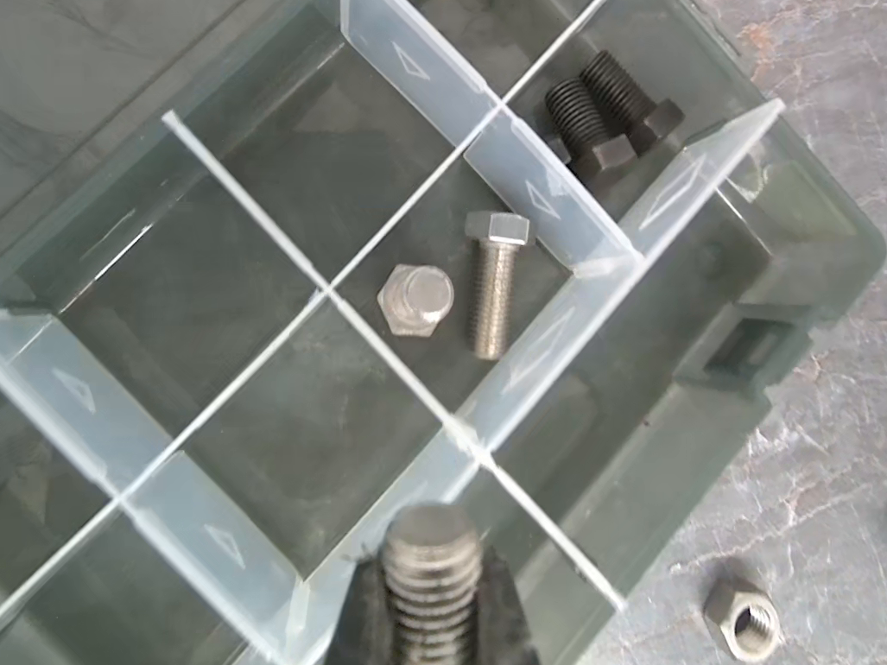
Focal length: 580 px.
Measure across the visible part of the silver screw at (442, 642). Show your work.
Physical span ≈ 1.0 cm
Edge pixels: (393, 642), (474, 642)
Span in the image = 474 - 393 = 81 px
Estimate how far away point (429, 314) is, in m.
0.200
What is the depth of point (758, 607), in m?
0.232
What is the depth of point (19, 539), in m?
0.192
